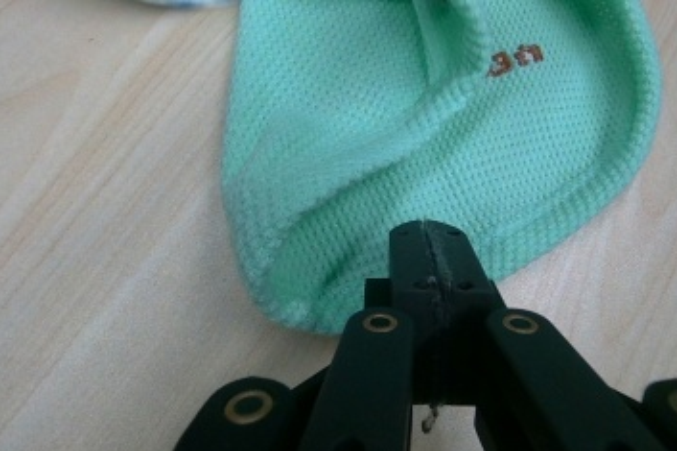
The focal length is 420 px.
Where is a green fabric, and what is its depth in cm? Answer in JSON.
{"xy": [382, 139], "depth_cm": 10.3}
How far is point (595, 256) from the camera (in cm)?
12.5
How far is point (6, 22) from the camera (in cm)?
11.8
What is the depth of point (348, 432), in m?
0.049
